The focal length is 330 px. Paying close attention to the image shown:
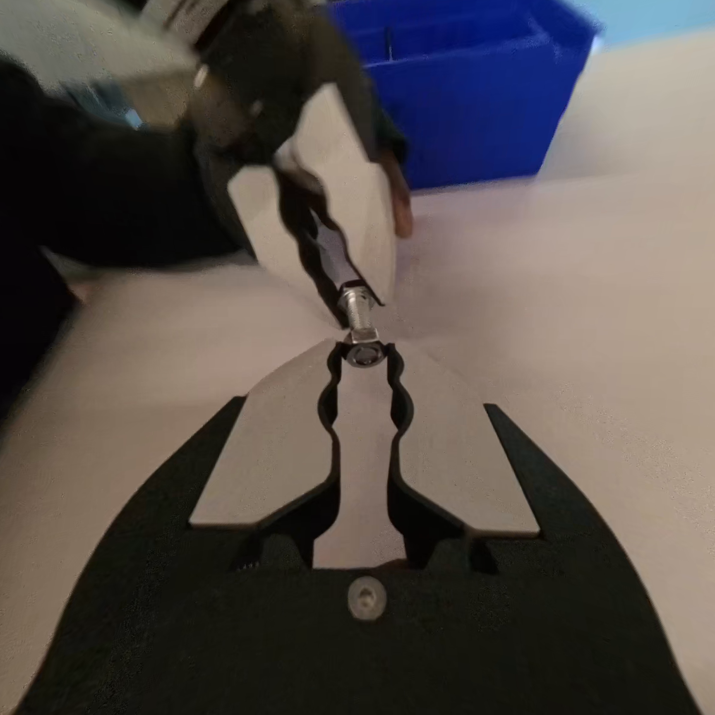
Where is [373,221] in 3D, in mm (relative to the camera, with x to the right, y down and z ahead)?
(7, -55, 137)

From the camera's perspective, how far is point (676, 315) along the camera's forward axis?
0.670 feet

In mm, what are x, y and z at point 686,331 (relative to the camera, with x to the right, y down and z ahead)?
(199, -16, 197)

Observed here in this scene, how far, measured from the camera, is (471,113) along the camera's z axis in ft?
0.86

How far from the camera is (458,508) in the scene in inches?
2.51

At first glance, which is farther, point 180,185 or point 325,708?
point 180,185

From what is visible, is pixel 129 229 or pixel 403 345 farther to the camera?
pixel 129 229

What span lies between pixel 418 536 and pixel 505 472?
23 millimetres

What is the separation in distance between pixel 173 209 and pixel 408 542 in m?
0.30

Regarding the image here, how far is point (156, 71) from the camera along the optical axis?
105.7 cm

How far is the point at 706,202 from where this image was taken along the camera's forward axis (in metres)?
0.26

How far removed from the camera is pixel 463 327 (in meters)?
0.23

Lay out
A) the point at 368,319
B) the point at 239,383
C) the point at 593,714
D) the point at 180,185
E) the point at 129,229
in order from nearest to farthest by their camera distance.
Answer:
the point at 593,714 < the point at 368,319 < the point at 239,383 < the point at 180,185 < the point at 129,229

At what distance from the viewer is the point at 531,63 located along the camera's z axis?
0.23 metres

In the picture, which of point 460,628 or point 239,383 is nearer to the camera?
point 460,628

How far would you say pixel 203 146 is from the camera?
0.576ft

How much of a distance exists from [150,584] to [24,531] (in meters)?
0.22

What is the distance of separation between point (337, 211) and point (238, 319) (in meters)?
0.15

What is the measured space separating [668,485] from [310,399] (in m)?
0.18

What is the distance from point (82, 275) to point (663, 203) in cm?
52.0

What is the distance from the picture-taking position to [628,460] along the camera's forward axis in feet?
0.53

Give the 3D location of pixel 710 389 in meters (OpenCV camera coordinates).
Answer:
(0.191, 0.018, 0.175)

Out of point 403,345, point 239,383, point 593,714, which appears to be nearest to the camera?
point 593,714
